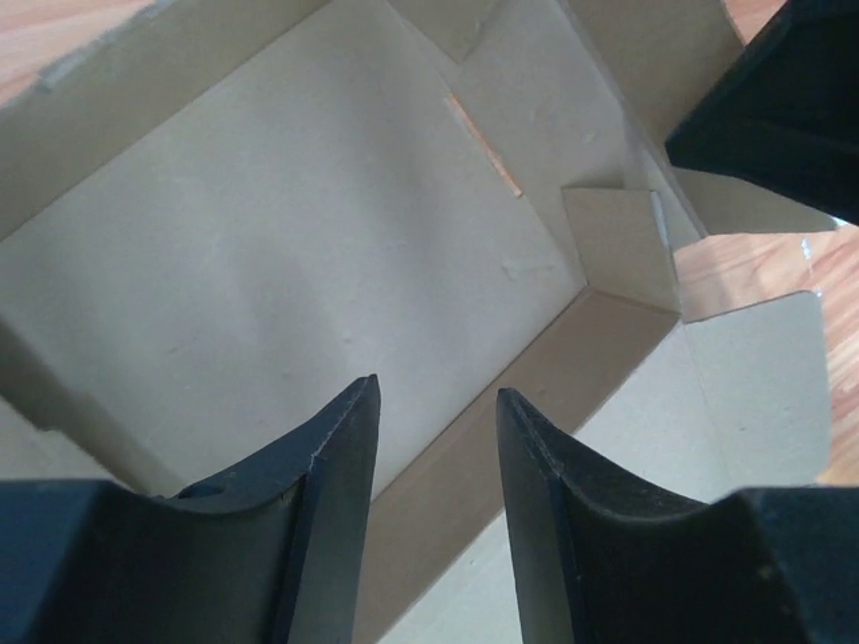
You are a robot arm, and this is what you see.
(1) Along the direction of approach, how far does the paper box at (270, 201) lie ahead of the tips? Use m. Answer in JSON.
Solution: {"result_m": 0.096}
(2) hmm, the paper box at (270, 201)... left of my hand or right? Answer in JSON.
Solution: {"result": "left"}
